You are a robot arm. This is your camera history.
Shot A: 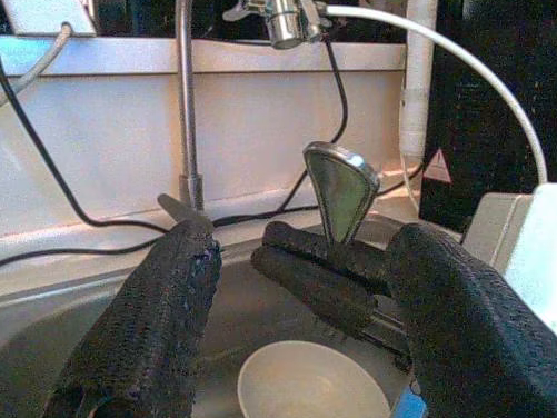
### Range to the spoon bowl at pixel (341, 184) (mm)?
201 mm

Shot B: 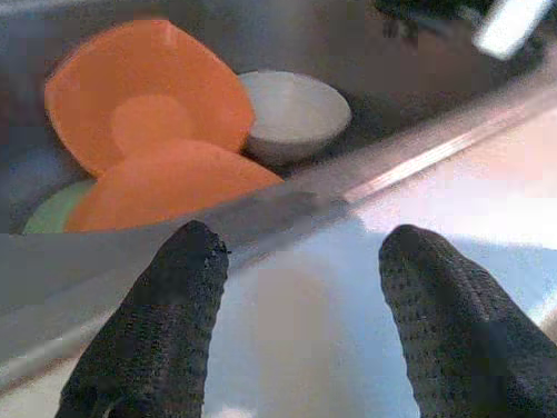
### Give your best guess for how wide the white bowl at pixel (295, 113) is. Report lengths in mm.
114 mm

